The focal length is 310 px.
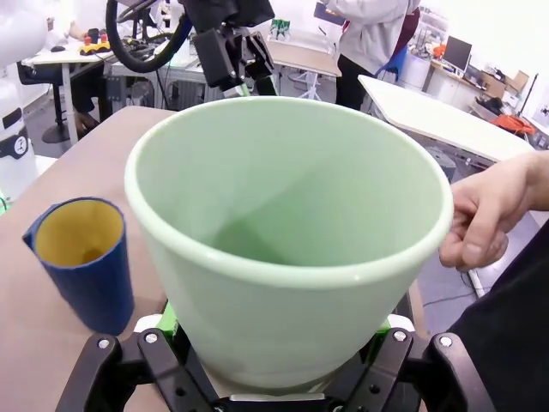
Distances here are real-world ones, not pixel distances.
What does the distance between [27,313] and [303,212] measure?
313 millimetres

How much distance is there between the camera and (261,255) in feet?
0.492

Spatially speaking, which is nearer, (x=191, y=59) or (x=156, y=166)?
(x=156, y=166)

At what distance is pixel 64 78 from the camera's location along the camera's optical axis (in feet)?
4.579

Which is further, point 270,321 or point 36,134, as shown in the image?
point 36,134

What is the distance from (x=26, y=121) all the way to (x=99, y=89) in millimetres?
1168

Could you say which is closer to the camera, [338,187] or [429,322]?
[338,187]

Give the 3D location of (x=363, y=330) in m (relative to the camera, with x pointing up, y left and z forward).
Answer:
(-0.029, -0.022, 0.072)

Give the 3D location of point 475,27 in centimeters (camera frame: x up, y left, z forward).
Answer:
(251.3, -268.8, 298.7)

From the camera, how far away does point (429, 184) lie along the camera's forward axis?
8.4 centimetres

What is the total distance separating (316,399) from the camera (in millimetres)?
79

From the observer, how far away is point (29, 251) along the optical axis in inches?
11.70

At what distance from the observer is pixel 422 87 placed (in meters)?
3.377

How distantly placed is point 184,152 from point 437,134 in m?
1.042

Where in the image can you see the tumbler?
(292,258)

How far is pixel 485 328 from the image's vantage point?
28.6cm

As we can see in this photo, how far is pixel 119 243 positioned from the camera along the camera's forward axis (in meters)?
0.202

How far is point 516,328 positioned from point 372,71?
1.471 meters
